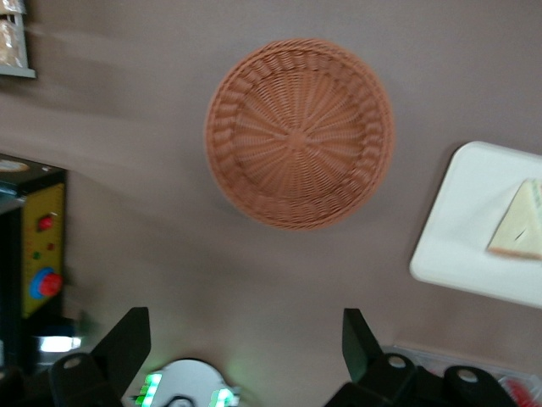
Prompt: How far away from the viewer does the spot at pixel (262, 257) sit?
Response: approximately 25.1 inches

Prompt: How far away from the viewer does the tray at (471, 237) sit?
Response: approximately 23.7 inches

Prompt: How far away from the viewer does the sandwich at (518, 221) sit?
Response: approximately 23.1 inches

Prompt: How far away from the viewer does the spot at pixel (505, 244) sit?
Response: approximately 23.7 inches

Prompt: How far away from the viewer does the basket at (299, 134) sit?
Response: approximately 21.6 inches

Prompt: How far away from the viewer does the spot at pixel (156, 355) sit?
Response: approximately 28.5 inches

